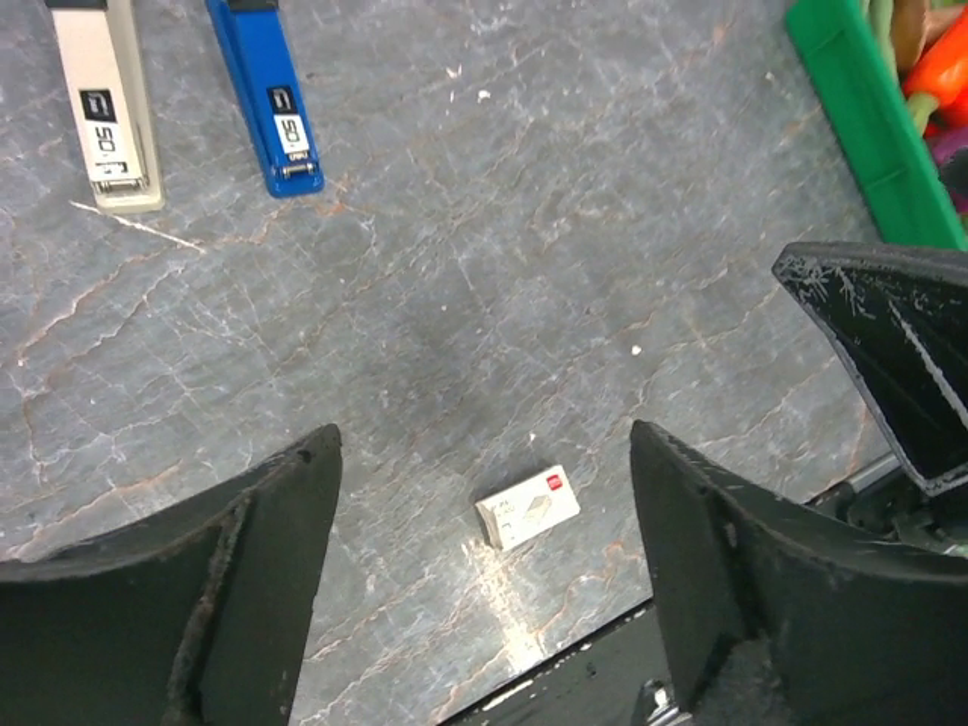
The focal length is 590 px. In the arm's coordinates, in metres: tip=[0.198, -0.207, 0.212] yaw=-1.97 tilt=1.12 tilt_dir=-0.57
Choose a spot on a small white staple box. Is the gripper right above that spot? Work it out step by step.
Small white staple box: pixel (519, 513)
Where the gripper would land: (371, 475)
Gap right in the image ≈ 0.083 m
Gap up in the image ≈ -0.021 m
Image right, in the arm's axes = (cos(yaw), sin(yaw)) = (cos(-1.97), sin(-1.97)) = (-0.389, -0.921)
Image up, in the arm's axes = (-sin(yaw), cos(yaw)) = (0.921, -0.389)
Move = gap right * image right + gap up * image up = 0.083 * (-0.389, -0.921) + (-0.021) * (0.921, -0.389) = (-0.052, -0.068) m
Target = tip + move = (0.198, -0.207) + (-0.052, -0.068) = (0.146, -0.275) m
Length of the move = sqrt((-0.052)^2 + (-0.068)^2) = 0.086 m
Lined up (within 0.02 m)? 0.086 >= 0.02, so no
